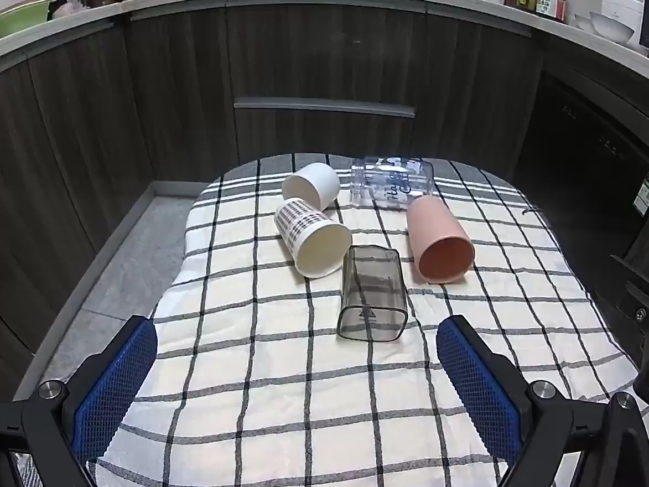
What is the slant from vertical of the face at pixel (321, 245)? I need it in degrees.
7
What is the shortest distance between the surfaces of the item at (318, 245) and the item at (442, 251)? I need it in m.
0.072
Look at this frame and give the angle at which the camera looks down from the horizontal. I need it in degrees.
42
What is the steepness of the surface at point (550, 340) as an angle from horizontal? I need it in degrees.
0
